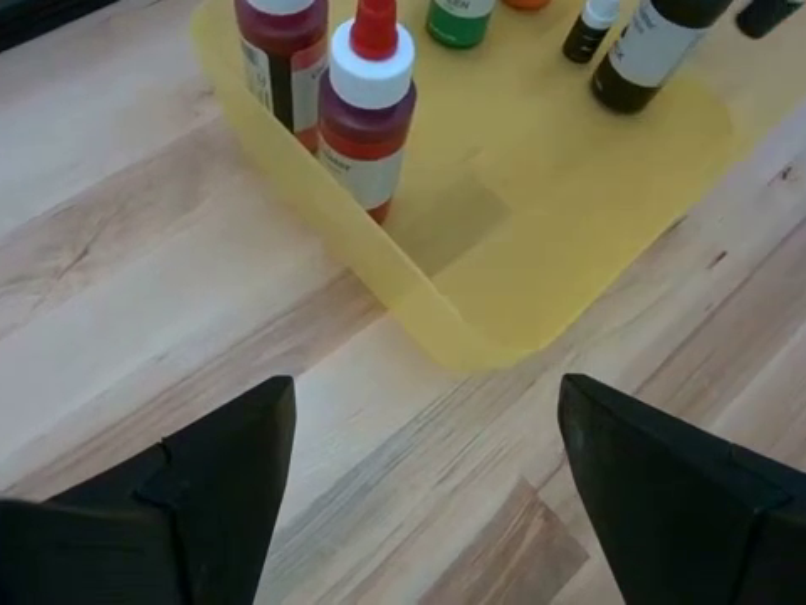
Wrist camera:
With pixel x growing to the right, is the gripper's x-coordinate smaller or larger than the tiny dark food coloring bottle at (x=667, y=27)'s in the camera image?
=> Smaller
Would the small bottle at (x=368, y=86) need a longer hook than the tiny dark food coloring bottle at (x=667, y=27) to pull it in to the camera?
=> No
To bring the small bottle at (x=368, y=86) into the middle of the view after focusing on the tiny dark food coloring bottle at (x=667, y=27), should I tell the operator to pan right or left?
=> Left
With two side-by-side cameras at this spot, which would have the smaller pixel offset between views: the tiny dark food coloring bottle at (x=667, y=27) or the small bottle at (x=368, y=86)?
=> The tiny dark food coloring bottle
